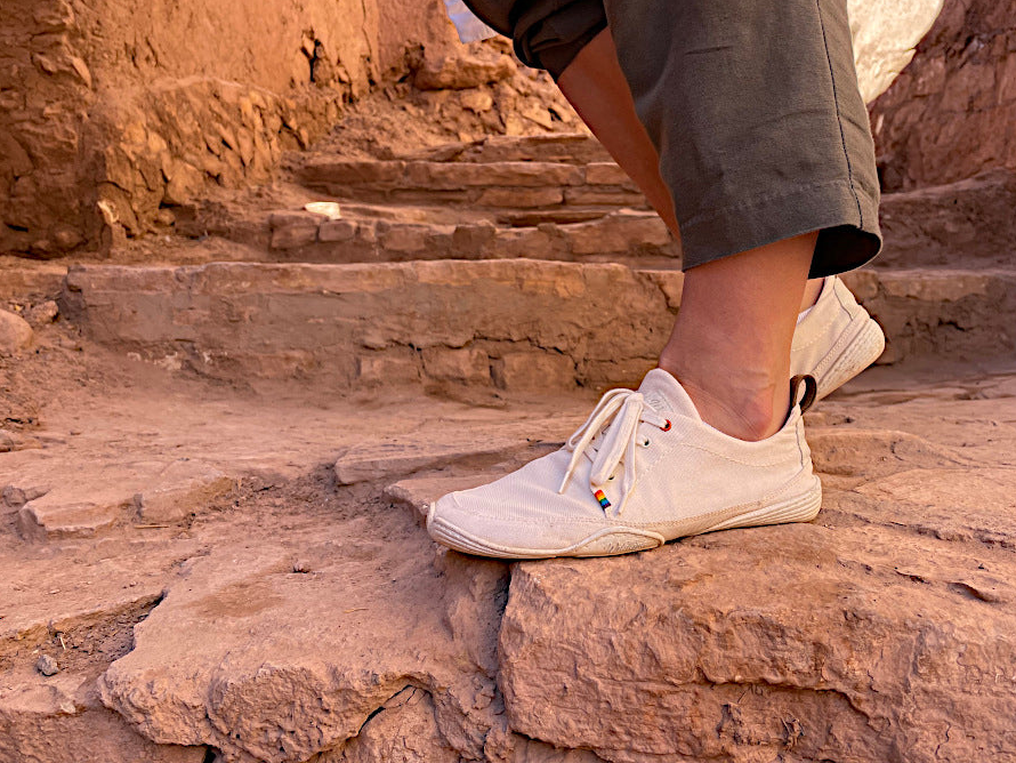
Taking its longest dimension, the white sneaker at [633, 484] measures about 26.3 centimeters.
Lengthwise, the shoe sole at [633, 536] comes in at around 25.7 centimeters.
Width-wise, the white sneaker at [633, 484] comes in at 10.9 centimeters.
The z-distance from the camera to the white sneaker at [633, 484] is 70.7 centimeters.
